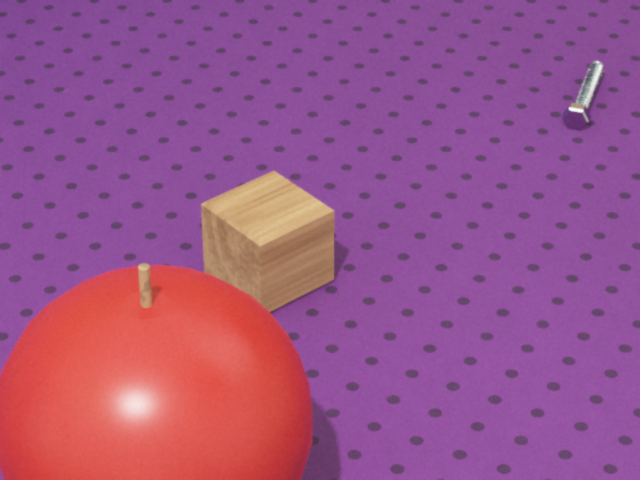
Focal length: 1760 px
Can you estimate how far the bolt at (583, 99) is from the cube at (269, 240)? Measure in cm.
Just about 14.7 cm.
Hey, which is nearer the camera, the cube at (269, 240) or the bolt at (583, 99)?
The cube is the nearer one.
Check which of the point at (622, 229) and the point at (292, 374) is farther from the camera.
That's the point at (622, 229).
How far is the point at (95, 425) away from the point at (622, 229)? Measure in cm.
Approximately 21.1 cm.
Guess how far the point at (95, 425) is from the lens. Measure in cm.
It's 36.9 cm away.
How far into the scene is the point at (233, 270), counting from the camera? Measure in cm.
Close to 49.0 cm.
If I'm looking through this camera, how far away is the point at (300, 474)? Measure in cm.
It's about 39.5 cm away.
